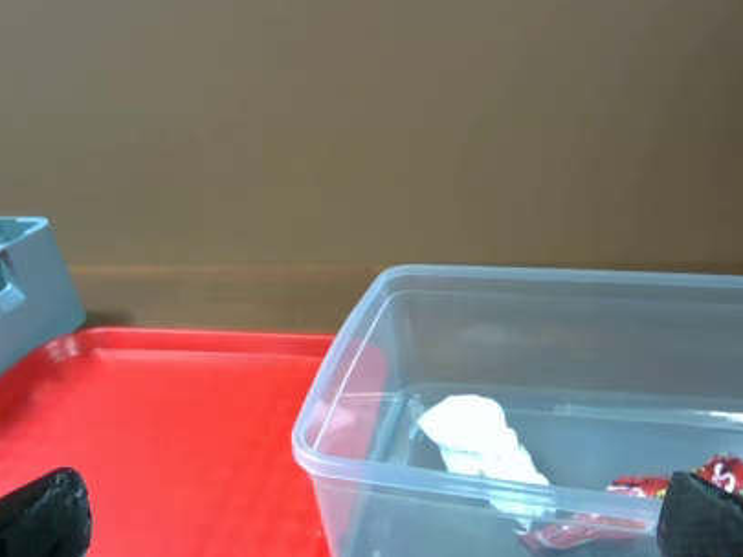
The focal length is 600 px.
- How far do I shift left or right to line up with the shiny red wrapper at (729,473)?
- It's 0.186m to the right.
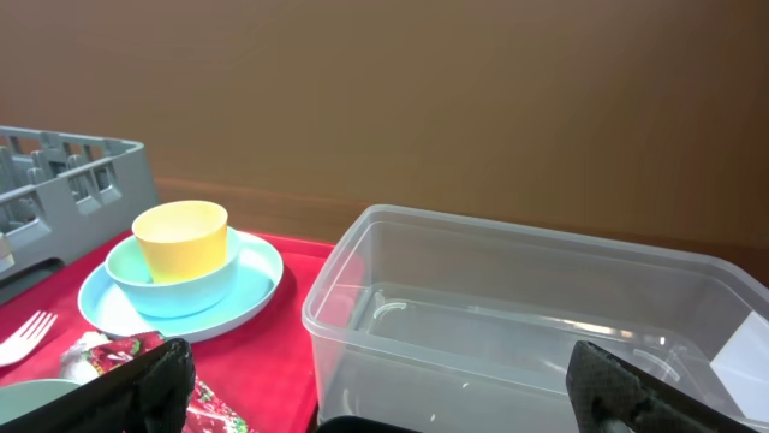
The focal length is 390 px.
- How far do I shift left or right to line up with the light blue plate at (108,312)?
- It's 0.249m to the left.
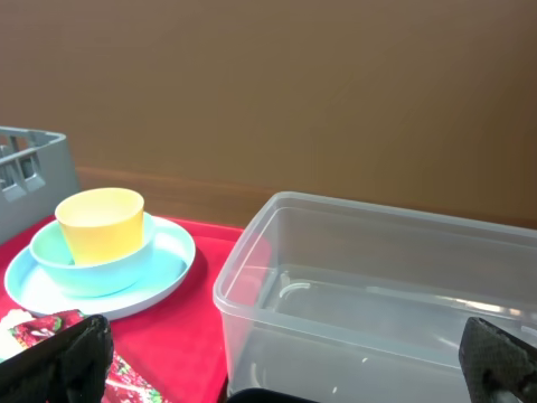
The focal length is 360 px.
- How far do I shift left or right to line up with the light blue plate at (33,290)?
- It's 0.250m to the left.
